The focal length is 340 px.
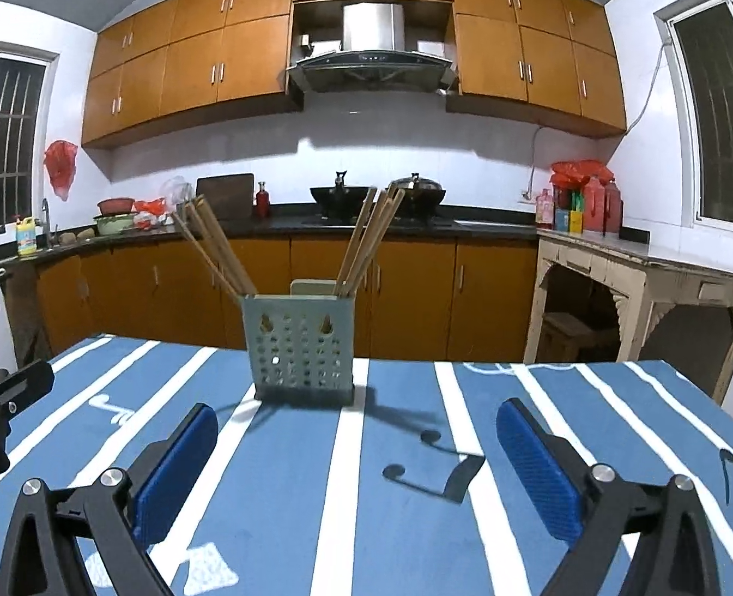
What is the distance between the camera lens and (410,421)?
379 millimetres

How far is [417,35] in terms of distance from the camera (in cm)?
167.7

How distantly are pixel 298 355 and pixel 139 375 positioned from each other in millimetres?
283

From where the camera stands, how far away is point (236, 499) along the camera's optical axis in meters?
0.246

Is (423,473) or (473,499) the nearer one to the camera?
(473,499)

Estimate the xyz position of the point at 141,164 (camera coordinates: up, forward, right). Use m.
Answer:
(1.020, 1.968, -1.679)

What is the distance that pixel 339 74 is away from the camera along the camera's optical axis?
60.37 inches

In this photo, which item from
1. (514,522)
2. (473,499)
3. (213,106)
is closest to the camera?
(514,522)

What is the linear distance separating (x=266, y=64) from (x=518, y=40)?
55.32 inches

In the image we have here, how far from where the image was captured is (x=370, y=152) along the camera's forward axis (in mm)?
1909

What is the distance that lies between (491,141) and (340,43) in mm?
1156

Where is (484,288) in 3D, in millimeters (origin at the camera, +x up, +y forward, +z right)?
(48, 1520, 554)

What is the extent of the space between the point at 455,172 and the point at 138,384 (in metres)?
1.961

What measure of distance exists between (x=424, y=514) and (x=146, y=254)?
1.867 meters

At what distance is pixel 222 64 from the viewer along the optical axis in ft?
4.745

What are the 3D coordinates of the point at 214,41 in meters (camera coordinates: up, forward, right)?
(1.521, 1.399, -0.878)

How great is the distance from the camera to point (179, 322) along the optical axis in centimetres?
165.4

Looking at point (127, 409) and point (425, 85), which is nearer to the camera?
point (127, 409)

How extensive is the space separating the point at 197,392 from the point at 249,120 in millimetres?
2024

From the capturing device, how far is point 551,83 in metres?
1.386

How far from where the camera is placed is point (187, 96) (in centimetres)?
150.2

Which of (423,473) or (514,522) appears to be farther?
(423,473)

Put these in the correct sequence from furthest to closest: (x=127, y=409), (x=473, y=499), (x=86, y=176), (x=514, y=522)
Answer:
(x=86, y=176) > (x=127, y=409) > (x=473, y=499) > (x=514, y=522)
